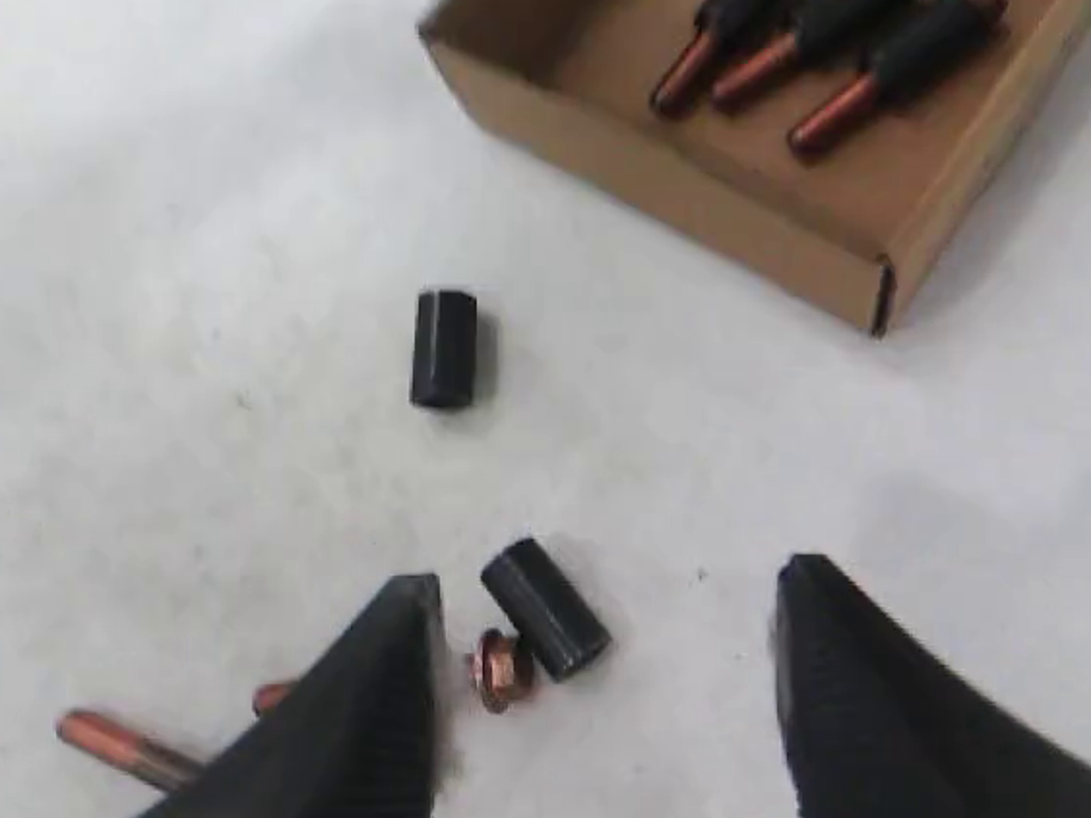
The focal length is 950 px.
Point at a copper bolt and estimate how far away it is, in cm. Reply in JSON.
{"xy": [504, 675], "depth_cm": 24.0}
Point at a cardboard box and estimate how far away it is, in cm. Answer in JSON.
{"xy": [557, 35], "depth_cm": 32.8}
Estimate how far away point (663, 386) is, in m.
0.278
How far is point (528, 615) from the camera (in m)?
0.247
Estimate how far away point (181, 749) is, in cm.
26.5
